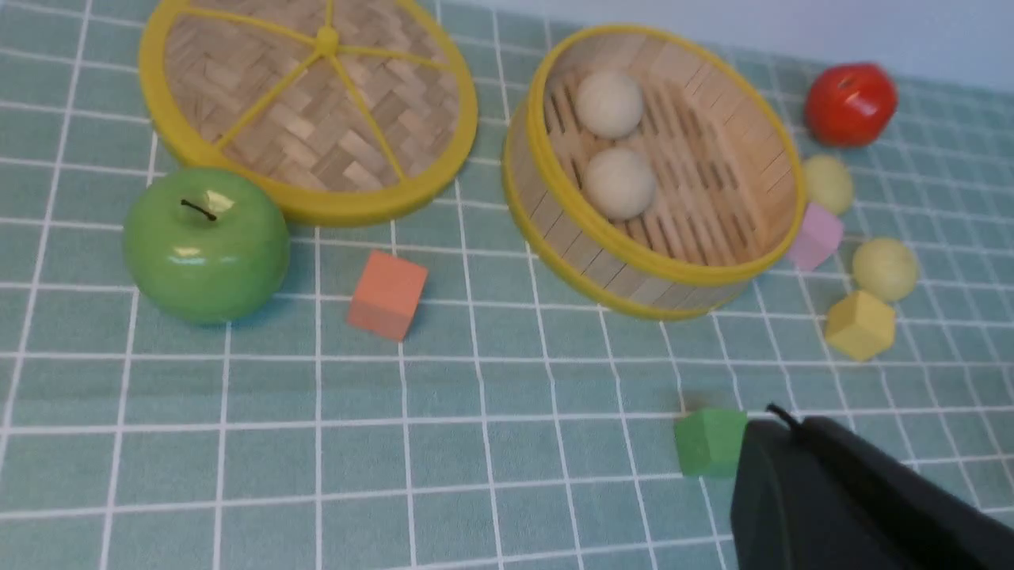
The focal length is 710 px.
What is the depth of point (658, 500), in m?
0.444
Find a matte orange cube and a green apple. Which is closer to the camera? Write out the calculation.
Matte orange cube: pixel (389, 290), depth ≈ 40.7 cm
Green apple: pixel (206, 232), depth ≈ 34.7 cm
Depths: 34.7 < 40.7
Closer: green apple
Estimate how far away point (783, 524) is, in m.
0.083
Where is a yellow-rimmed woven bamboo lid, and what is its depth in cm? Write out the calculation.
Location: (311, 92)
Opposite edges: (151, 112), (477, 112)
Size in pixels = 477 − 151 = 326 px
True size ≈ 21.4 cm
Distance = focal length × true size / size in pixels = 710 × 21.4 / 326 = 46.6 cm
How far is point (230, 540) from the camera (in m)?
0.347
